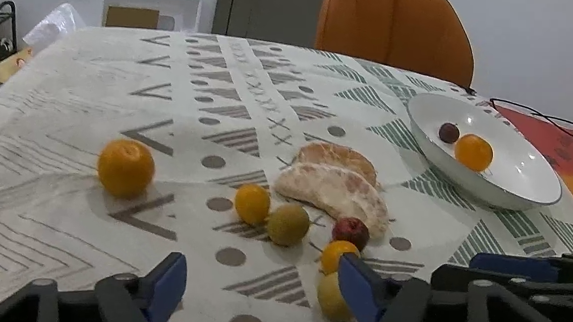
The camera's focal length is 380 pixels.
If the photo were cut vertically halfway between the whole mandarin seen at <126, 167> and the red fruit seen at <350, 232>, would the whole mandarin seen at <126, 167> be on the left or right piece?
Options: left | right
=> left
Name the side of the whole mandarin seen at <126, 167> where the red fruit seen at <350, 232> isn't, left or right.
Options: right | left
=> left
